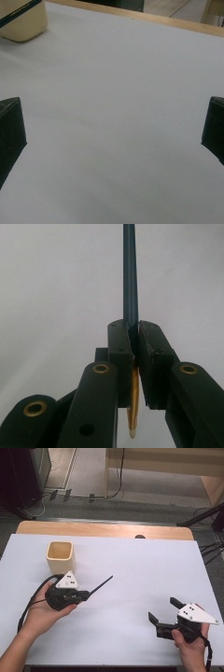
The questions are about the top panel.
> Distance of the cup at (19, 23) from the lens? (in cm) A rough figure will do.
Close to 33 cm.
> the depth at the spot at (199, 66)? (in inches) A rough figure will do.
Estimated at 12 in.
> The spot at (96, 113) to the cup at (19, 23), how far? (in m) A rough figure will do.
About 0.23 m, straight-line.
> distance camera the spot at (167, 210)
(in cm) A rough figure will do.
Roughly 16 cm.
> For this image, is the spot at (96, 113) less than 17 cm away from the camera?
No.
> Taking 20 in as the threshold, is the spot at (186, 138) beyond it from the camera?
No.
